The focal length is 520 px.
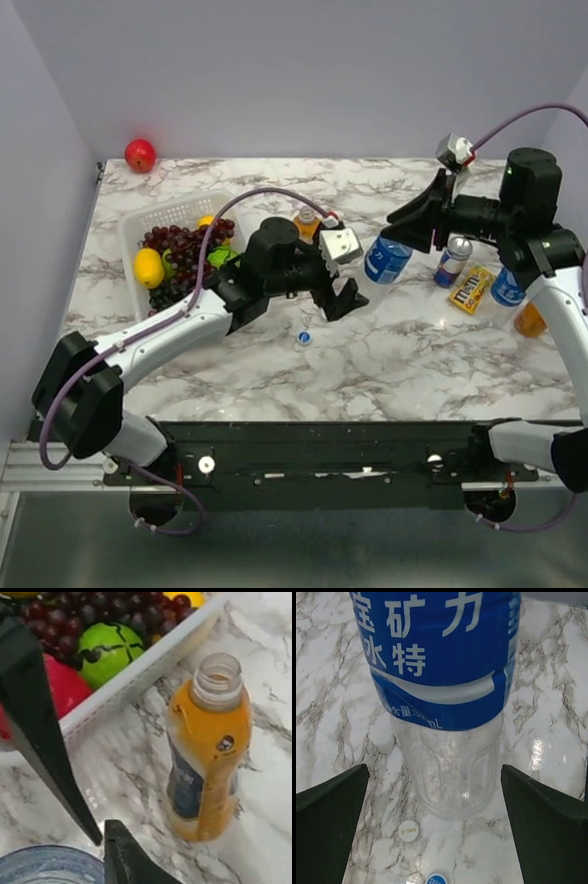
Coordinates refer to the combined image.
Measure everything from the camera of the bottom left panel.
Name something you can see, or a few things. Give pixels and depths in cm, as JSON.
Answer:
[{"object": "orange bottle", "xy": [208, 754], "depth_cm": 36.3}]

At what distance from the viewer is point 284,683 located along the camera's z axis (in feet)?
1.969

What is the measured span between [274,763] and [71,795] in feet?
1.095

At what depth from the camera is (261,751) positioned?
1.814 ft

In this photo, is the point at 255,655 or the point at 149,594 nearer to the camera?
the point at 149,594

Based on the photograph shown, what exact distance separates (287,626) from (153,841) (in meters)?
0.314

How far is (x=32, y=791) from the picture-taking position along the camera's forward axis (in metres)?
0.537

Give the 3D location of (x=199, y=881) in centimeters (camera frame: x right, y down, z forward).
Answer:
(4.8, 13.3, 48.0)

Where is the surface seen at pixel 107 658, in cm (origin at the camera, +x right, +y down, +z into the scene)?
(-4.0, -7.9, 52.3)

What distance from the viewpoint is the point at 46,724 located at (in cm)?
23.4

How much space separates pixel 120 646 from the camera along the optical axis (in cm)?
52.7

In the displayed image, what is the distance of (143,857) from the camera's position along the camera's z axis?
0.111 m

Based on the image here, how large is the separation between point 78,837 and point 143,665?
0.587 feet

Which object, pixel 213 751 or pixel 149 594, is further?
pixel 149 594

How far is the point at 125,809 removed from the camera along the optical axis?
522 mm

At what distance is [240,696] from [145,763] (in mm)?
218

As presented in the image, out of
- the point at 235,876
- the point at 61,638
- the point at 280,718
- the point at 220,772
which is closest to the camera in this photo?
the point at 220,772

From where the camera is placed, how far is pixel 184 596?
55.2 cm
